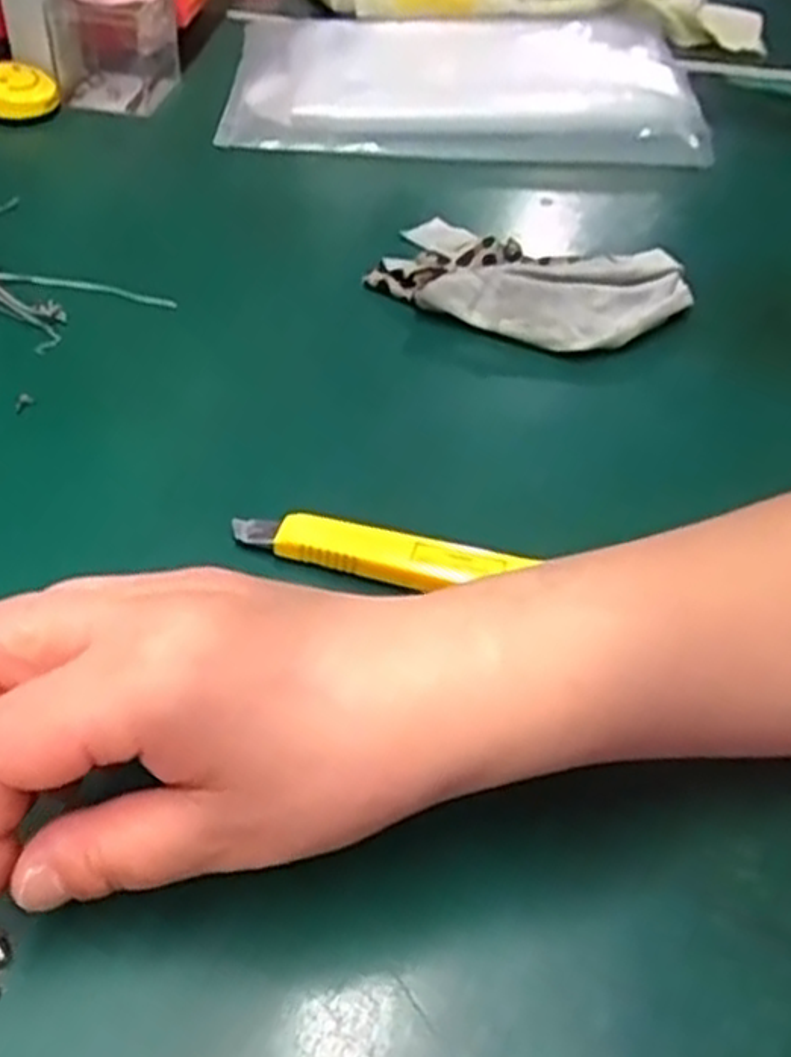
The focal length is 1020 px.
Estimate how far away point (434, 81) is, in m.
0.581
